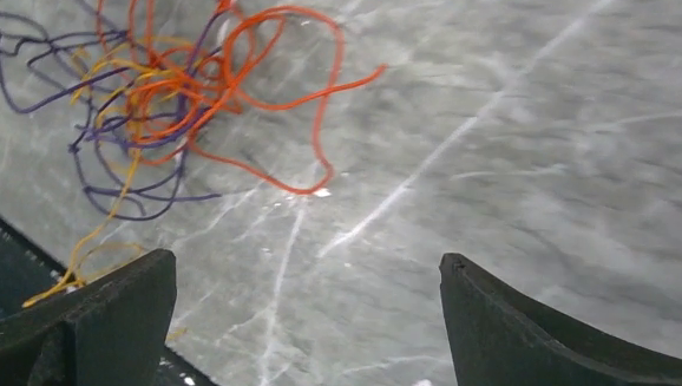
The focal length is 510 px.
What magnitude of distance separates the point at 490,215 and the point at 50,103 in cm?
27.8

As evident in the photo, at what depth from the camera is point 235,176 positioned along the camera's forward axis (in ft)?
0.894

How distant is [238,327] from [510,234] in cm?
15.5

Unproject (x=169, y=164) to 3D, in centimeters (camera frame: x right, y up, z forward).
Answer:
(-9.8, 1.6, 29.0)

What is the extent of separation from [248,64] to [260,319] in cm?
13.6

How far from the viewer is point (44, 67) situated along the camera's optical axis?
0.320m

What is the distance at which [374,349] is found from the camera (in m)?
0.253

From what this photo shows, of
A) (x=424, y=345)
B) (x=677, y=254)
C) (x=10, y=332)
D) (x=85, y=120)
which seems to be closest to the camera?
(x=10, y=332)

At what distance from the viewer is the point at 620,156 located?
0.662 feet

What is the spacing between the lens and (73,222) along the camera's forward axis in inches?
12.83

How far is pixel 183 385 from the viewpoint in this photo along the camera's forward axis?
30.4cm

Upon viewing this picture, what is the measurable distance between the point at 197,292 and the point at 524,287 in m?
0.177

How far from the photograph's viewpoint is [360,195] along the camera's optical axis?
24.6 centimetres

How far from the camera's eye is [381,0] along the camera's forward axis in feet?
0.758

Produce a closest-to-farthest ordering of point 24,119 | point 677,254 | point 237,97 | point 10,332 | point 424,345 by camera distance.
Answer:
1. point 10,332
2. point 677,254
3. point 424,345
4. point 237,97
5. point 24,119

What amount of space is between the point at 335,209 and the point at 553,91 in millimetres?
110

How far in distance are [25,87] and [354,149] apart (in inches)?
9.27

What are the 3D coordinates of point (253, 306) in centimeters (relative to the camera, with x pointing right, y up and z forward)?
(-4.8, -6.2, 27.8)

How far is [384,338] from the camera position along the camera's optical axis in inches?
9.85

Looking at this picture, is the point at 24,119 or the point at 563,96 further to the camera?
the point at 24,119

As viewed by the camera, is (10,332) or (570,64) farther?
(570,64)

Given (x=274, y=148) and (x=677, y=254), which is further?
(x=274, y=148)

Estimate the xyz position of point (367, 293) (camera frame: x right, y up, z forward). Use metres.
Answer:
(0.013, -0.049, 0.251)
